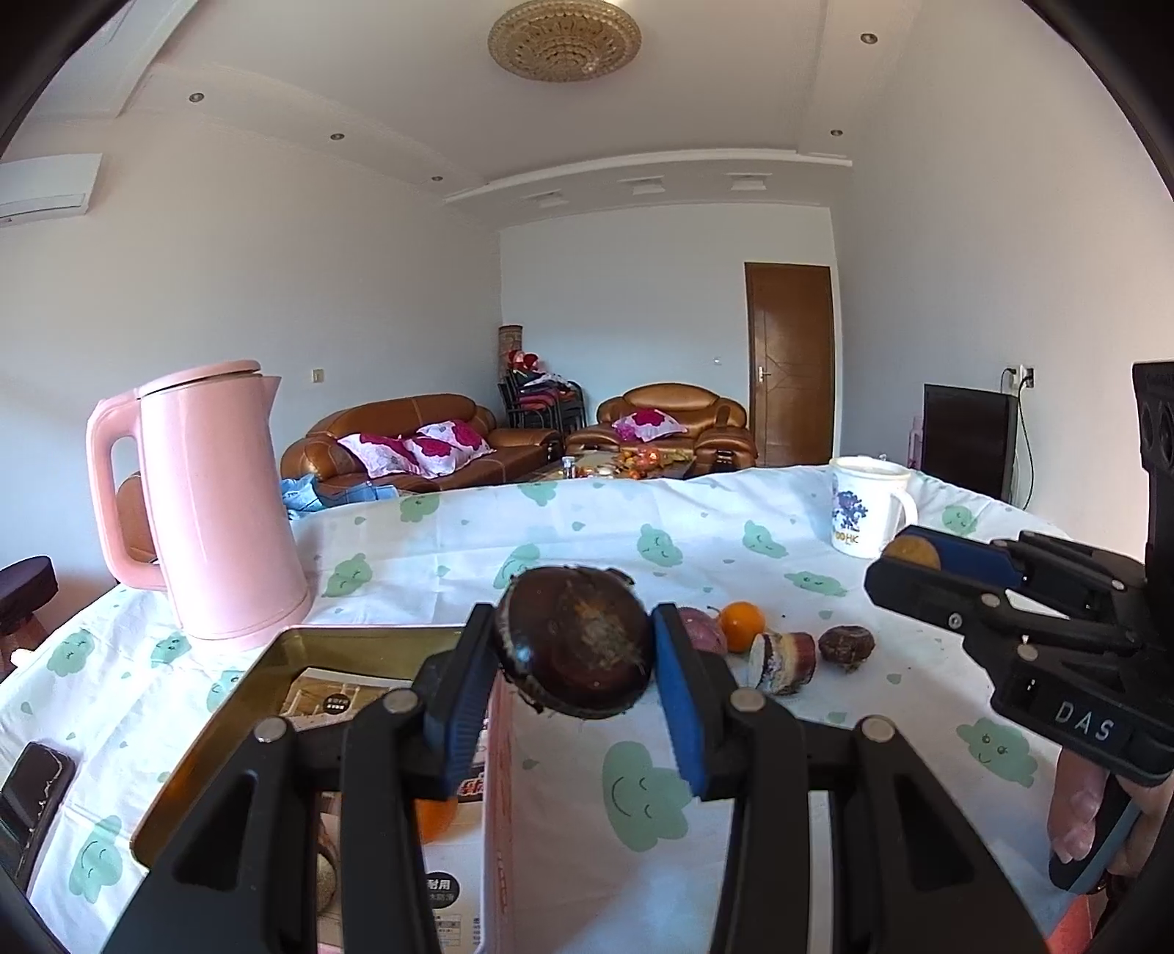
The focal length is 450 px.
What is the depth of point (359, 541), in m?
0.430
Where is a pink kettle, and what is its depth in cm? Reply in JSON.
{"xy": [230, 574], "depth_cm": 27.7}
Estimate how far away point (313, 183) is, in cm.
211.1
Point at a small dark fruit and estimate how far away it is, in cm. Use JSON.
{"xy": [845, 647], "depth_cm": 24.1}
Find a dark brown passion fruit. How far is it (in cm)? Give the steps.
Location: (572, 643)
Edges: (495, 639), (654, 645)
Size in pixels = √((654 − 495)² + (645 − 639)²) = 159 px
Actual size ≈ 3.8 cm
Distance = focal length × actual size ÷ size in pixels = 450 × 3.8 ÷ 159 = 10.8 cm
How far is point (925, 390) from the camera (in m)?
1.549
